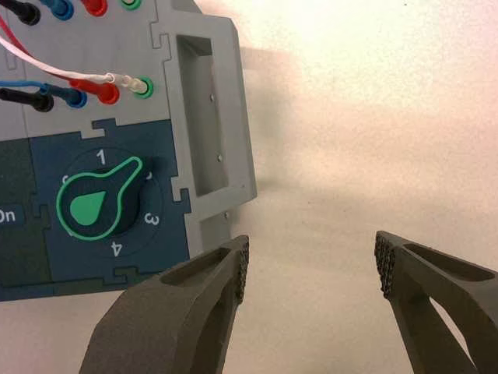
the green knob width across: 5.2 cm
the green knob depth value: 19.9 cm
